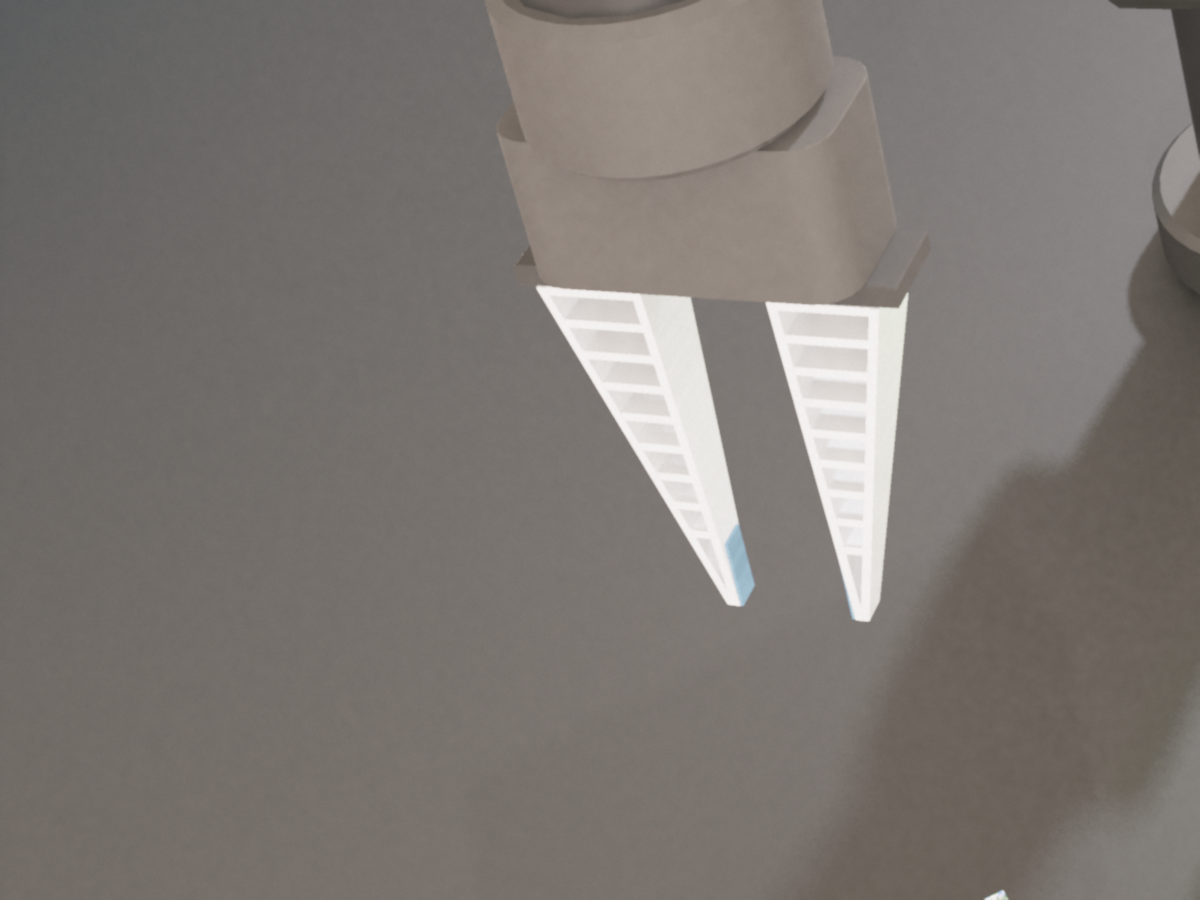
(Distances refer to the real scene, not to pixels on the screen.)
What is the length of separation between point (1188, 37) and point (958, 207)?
0.602 feet

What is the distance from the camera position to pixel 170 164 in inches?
55.59

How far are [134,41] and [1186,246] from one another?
655 mm

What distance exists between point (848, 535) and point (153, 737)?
1.753ft

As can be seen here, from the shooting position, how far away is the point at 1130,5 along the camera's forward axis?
3.404 feet

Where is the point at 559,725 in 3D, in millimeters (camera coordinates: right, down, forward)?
(-16, 111, 1079)

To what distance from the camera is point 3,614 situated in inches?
48.09

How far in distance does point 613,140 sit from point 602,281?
2.32 inches

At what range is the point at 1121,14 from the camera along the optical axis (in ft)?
4.143

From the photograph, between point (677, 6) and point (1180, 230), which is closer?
point (677, 6)

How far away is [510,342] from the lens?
1.240 m

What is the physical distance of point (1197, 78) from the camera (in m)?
1.061

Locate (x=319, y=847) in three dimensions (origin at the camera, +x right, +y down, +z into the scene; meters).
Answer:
(-0.113, 0.160, 1.075)

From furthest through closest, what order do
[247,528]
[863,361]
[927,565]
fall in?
[247,528] → [927,565] → [863,361]

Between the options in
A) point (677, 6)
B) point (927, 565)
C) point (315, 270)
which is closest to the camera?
point (677, 6)

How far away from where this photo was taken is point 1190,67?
1061 mm

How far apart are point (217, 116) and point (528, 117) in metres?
0.856

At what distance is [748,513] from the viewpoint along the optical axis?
3.689ft

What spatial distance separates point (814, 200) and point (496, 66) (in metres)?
0.807

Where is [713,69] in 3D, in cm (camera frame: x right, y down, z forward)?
(2.4, -8.2, 57.3)

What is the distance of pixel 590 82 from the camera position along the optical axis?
1.888ft

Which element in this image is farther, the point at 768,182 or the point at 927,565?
the point at 927,565
